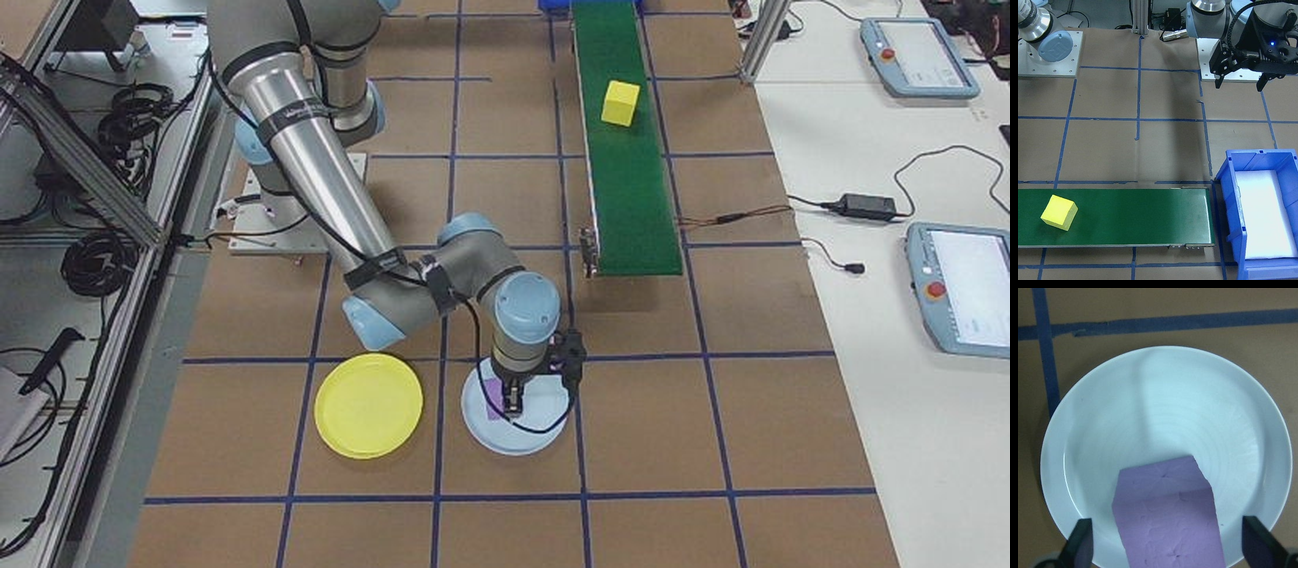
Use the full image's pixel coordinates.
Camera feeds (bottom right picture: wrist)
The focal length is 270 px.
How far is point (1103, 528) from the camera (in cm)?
23.4
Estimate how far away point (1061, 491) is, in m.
0.222
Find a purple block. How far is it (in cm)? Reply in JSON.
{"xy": [1171, 522], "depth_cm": 16.6}
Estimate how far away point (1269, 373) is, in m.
0.215
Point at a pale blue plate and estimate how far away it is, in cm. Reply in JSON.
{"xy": [1134, 422], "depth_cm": 21.8}
